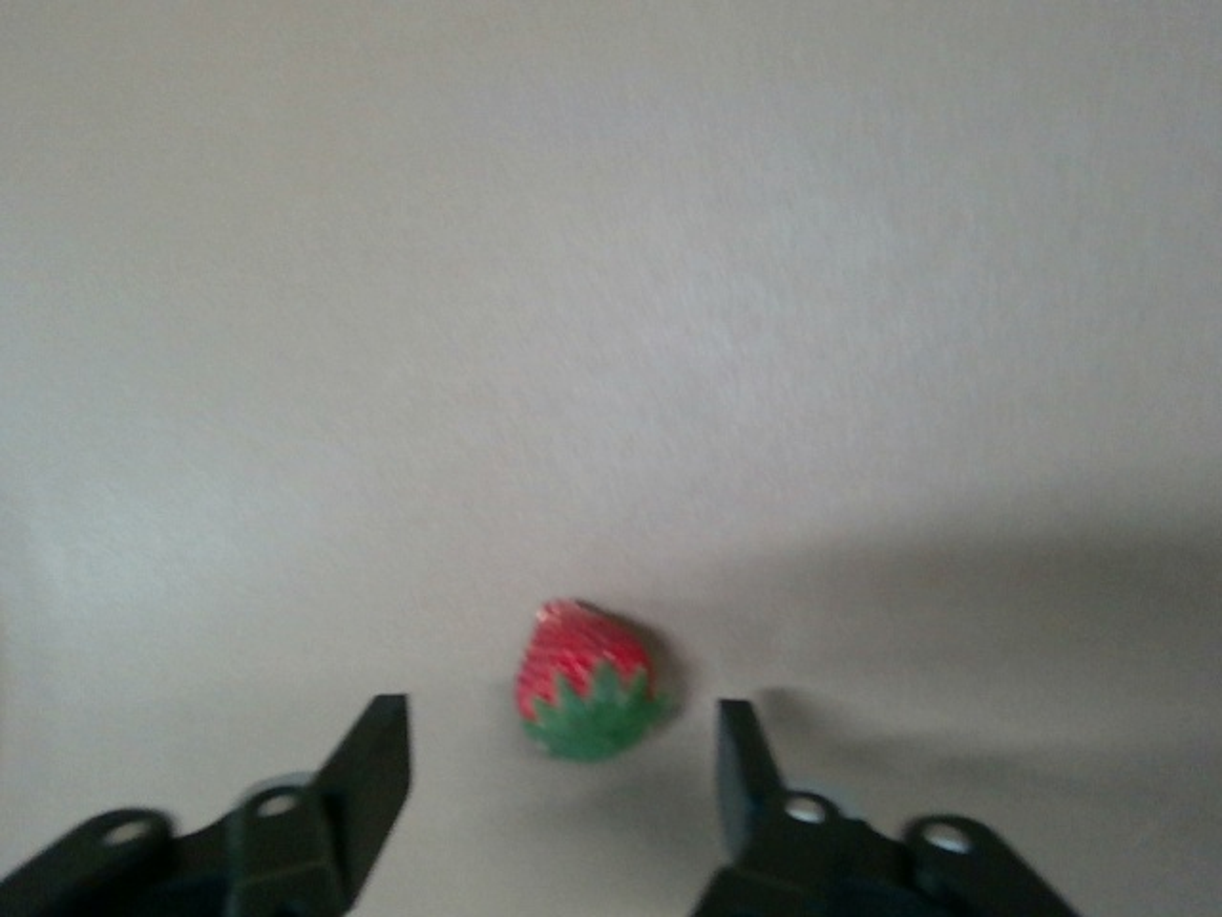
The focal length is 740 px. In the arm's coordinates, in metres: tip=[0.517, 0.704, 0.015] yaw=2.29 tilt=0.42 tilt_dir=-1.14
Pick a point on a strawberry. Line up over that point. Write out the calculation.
Strawberry: pixel (587, 698)
Spot straight below the gripper: (585, 716)
Gap right in the image ≈ 0.000 m
Gap up in the image ≈ 0.005 m
Image right, in the arm's axes = (cos(yaw), sin(yaw)) = (cos(2.29), sin(2.29)) = (-0.659, 0.752)
Image up, in the arm's axes = (-sin(yaw), cos(yaw)) = (-0.752, -0.659)
Move = gap right × image right + gap up × image up = 0.000 × (-0.659, 0.752) + 0.005 × (-0.752, -0.659) = (-0.004, -0.003) m
New position = tip + move = (0.517, 0.704) + (-0.004, -0.003) = (0.513, 0.701) m
Length of the move = √((-0.004)² + (-0.003)²) = 0.005 m
Lined up to begin with (within 0.02 m)? 0.005 < 0.02, so yes
